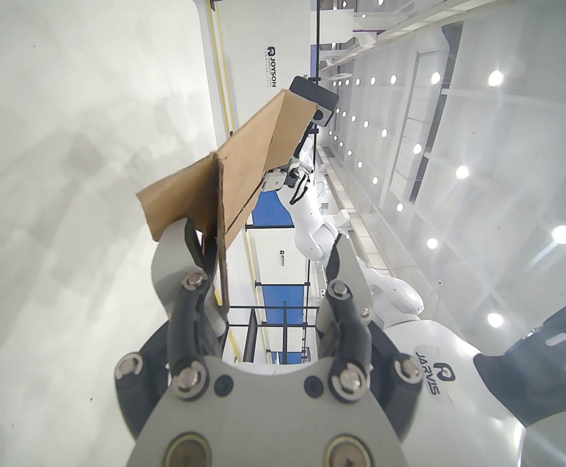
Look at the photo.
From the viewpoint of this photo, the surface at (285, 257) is 12.3 feet away.
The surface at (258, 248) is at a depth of 12.4 feet.
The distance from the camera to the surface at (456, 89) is 11.3 feet.
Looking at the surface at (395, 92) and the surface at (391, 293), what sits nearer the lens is the surface at (391, 293).
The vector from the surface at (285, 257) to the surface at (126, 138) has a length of 11.7 feet.
